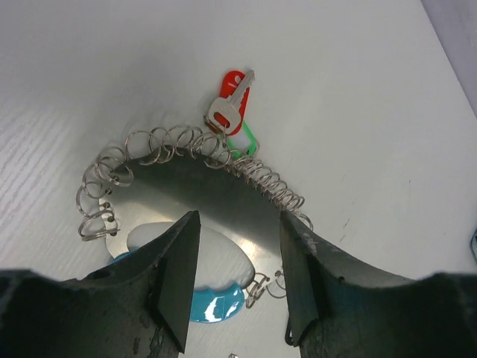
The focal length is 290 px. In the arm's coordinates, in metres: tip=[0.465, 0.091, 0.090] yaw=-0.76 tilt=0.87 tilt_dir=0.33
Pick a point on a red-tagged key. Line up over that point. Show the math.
Red-tagged key: pixel (232, 78)
Spot straight below the gripper: (190, 192)
Gap right in the picture ≈ 0.034 m
Gap up in the picture ≈ 0.083 m
Picture right, in the arm's axes = (cos(yaw), sin(yaw)) = (cos(-0.76), sin(-0.76)) = (0.725, -0.689)
Picture up, in the arm's axes = (-sin(yaw), cos(yaw)) = (0.689, 0.725)
Move = gap right × picture right + gap up × picture up = 0.034 × (0.725, -0.689) + 0.083 × (0.689, 0.725) = (0.082, 0.037) m
Target = tip + move = (0.465, 0.091) + (0.082, 0.037) = (0.547, 0.128) m
Distance to move = √(0.082² + 0.037²) = 0.090 m
Already lined up (within 0.02 m)? 0.090 ≥ 0.02, so no
